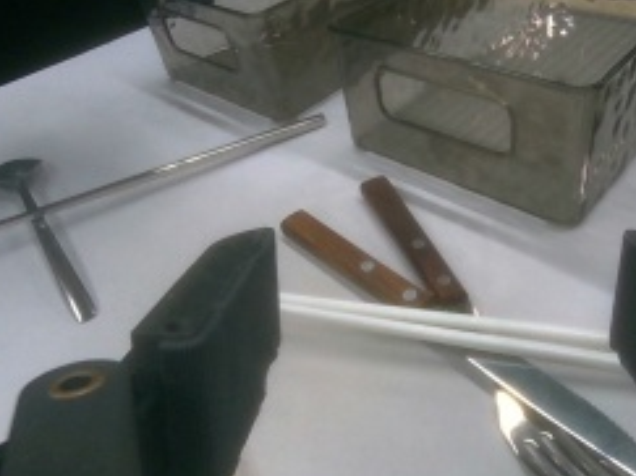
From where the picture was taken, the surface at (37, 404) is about 7 cm away.
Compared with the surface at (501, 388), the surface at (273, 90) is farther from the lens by 17 cm.
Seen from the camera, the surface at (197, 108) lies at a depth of 43 cm.
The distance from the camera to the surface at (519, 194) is 27 cm.
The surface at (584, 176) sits 24 cm from the camera.
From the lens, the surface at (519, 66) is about 39 cm away.
